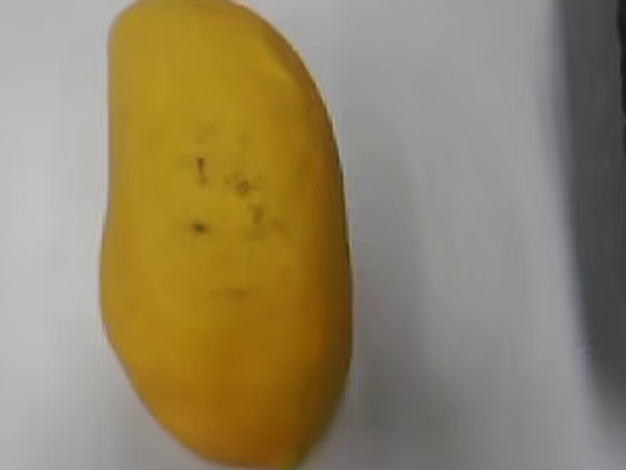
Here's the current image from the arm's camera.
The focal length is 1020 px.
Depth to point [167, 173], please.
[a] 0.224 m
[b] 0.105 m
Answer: a
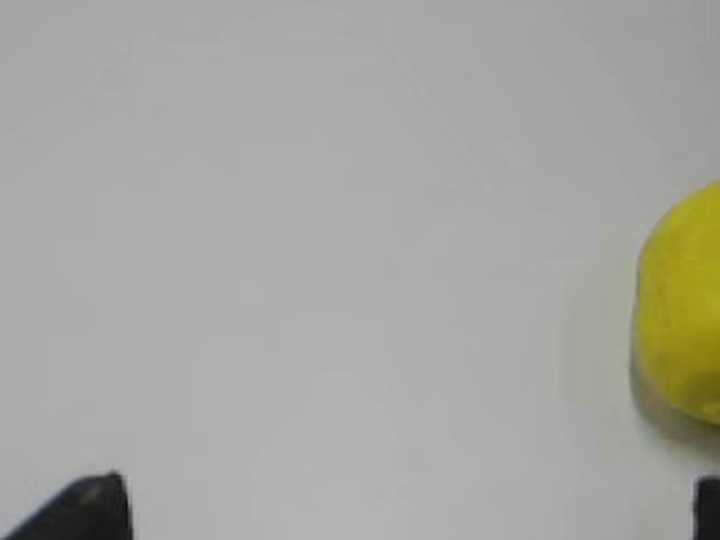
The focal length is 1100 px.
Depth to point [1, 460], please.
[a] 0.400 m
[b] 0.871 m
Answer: a
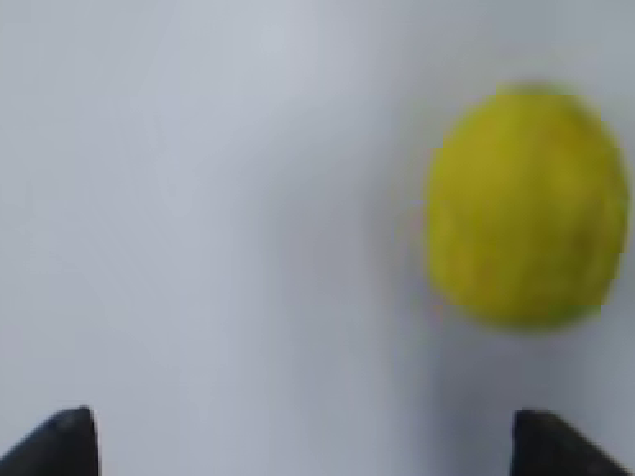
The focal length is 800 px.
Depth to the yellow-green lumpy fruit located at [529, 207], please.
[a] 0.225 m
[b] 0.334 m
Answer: a
